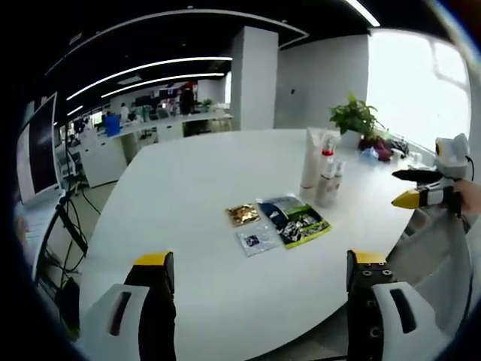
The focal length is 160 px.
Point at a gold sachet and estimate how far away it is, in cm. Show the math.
Position in the image: (243, 215)
Endpoints: (230, 218), (256, 210)
Size in pixels = sqrt((256 - 230)^2 + (218 - 210)^2) = 27 px
Physical size: about 6.3 cm
Depth = focal length * physical size / size in pixels = 160 * 6.3 / 27 = 37.3 cm
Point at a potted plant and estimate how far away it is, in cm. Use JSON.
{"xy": [353, 116], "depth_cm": 82.0}
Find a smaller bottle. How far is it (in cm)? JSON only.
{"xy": [337, 179], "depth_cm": 35.9}
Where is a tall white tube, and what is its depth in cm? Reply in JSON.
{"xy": [310, 159], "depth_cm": 36.1}
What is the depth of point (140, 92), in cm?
367.6
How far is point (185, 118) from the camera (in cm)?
220.3
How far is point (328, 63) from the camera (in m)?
1.976
